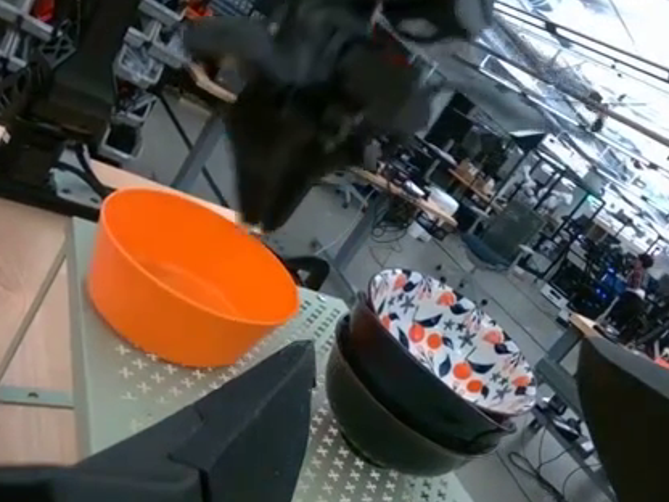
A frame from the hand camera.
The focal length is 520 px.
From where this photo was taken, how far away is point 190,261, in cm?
Approx. 35.3 cm.
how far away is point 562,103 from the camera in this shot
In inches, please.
Approx. 170.9 in.
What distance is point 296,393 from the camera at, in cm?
Approx. 9.1 cm.
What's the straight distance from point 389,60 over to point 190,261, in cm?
Approx. 18.2 cm.
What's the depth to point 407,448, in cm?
Approx. 26.2 cm.
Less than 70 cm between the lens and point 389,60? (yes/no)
Yes.
